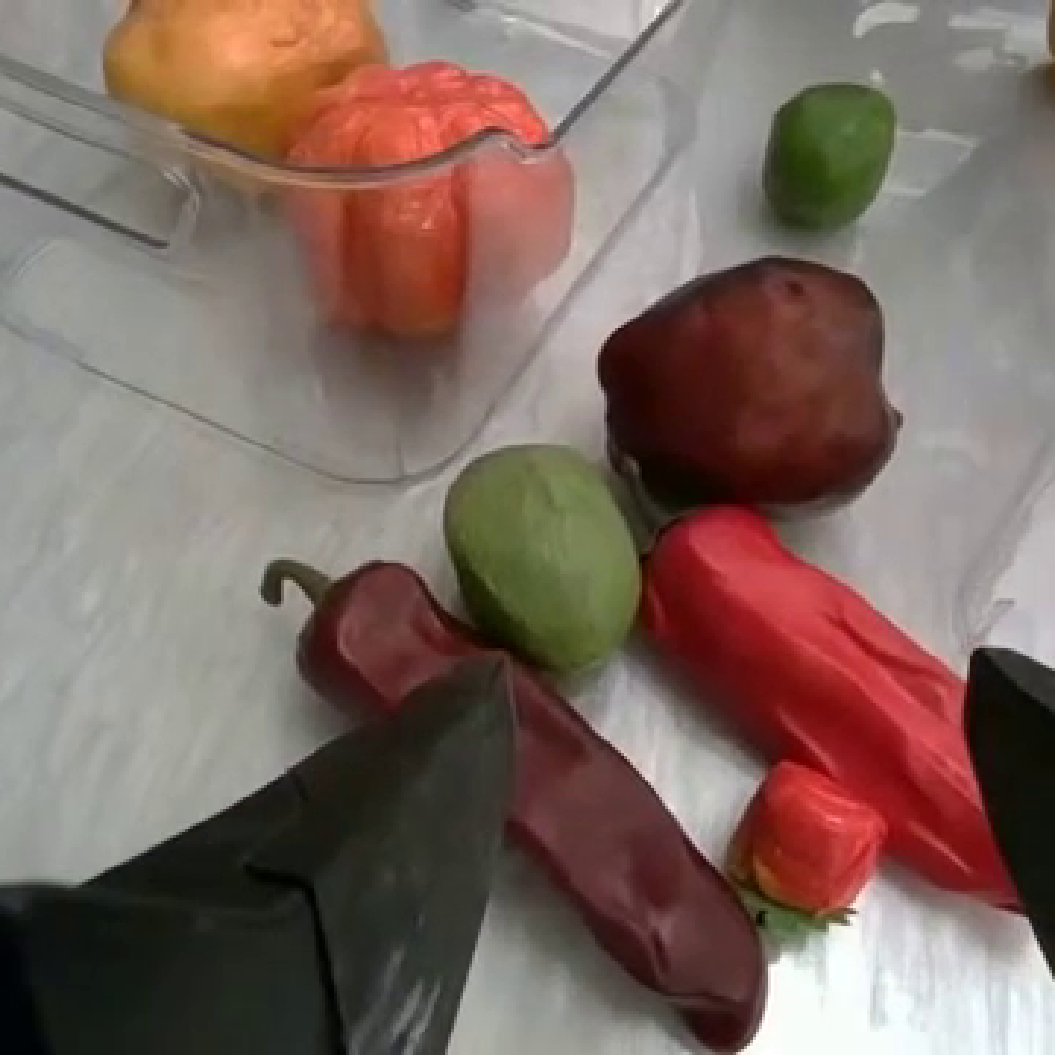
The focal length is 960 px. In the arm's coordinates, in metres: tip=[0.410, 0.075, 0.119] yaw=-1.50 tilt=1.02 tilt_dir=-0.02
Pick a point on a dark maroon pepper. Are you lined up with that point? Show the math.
Dark maroon pepper: at (540, 798)
Going straight down, the gripper lands at: (643, 914)
Offset right in the picture ≈ -0.021 m
Offset up in the picture ≈ 0.019 m
Picture right, in the arm's axes = (cos(yaw), sin(yaw)) = (cos(-1.50), sin(-1.50)) = (0.071, -0.997)
Picture up, in the arm's axes = (-sin(yaw), cos(yaw)) = (0.997, 0.071)
Move = offset right · picture right + offset up · picture up = -0.021 · (0.071, -0.997) + 0.019 · (0.997, 0.071) = (0.017, 0.022) m
Goal = tip + move = (0.410, 0.075) + (0.017, 0.022) = (0.427, 0.097) m
Length of the move = √(0.017² + 0.022²) = 0.028 m
Lined up (within 0.02 m)? 0.028 ≥ 0.02, so no
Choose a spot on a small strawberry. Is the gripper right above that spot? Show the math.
Small strawberry: at (810, 845)
Going straight down, the gripper lands at: (643, 914)
Offset right in the picture ≈ 0.035 m
Offset up in the picture ≈ 0.017 m
Picture right, in the arm's axes = (cos(yaw), sin(yaw)) = (cos(-1.50), sin(-1.50)) = (0.071, -0.997)
Picture up, in the arm's axes = (-sin(yaw), cos(yaw)) = (0.997, 0.071)
Move = offset right · picture right + offset up · picture up = 0.035 · (0.071, -0.997) + 0.017 · (0.997, 0.071) = (0.019, -0.034) m
Goal = tip + move = (0.410, 0.075) + (0.019, -0.034) = (0.429, 0.041) m
Length of the move = √(0.019² + (-0.034)²) = 0.039 m
Lined up (within 0.02 m)? 0.039 ≥ 0.02, so no
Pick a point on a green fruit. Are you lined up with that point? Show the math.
Green fruit: at (540, 558)
Going straight down, the gripper lands at: (643, 914)
Offset right in the picture ≈ -0.025 m
Offset up in the picture ≈ 0.070 m
Picture right, in the arm's axes = (cos(yaw), sin(yaw)) = (cos(-1.50), sin(-1.50)) = (0.071, -0.997)
Picture up, in the arm's axes = (-sin(yaw), cos(yaw)) = (0.997, 0.071)
Move = offset right · picture right + offset up · picture up = -0.025 · (0.071, -0.997) + 0.070 · (0.997, 0.071) = (0.068, 0.030) m
Goal = tip + move = (0.410, 0.075) + (0.068, 0.030) = (0.478, 0.105) m
Length of the move = √(0.068² + 0.030²) = 0.074 m
Lined up (within 0.02 m)? 0.074 ≥ 0.02, so no
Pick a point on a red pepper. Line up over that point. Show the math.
Red pepper: at (819, 690)
Going straight down, the gripper lands at: (643, 914)
Offset right in the picture ≈ 0.040 m
Offset up in the picture ≈ 0.050 m
Picture right, in the arm's axes = (cos(yaw), sin(yaw)) = (cos(-1.50), sin(-1.50)) = (0.071, -0.997)
Picture up, in the arm's axes = (-sin(yaw), cos(yaw)) = (0.997, 0.071)
Move = offset right · picture right + offset up · picture up = 0.040 · (0.071, -0.997) + 0.050 · (0.997, 0.071) = (0.053, -0.036) m
Goal = tip + move = (0.410, 0.075) + (0.053, -0.036) = (0.463, 0.039) m
Length of the move = √(0.053² + (-0.036)²) = 0.064 m
Lined up before moving (within 0.02 m)? 0.064 ≥ 0.02, so no
